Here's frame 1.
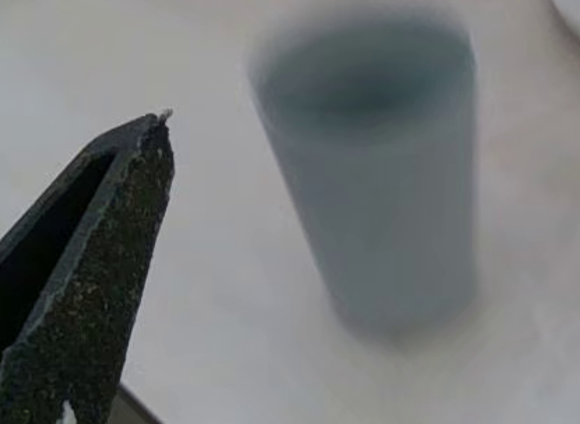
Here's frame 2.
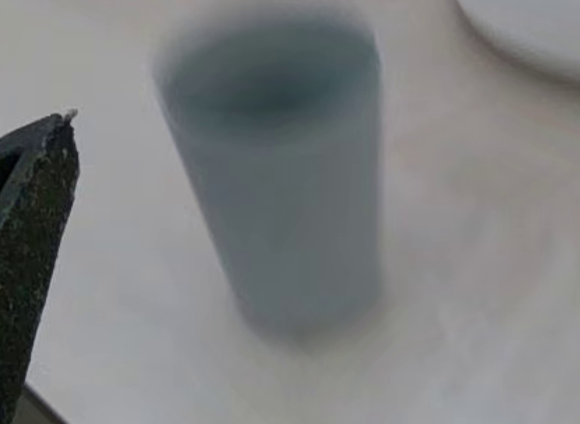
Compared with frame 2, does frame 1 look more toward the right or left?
left

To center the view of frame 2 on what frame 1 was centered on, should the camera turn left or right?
left

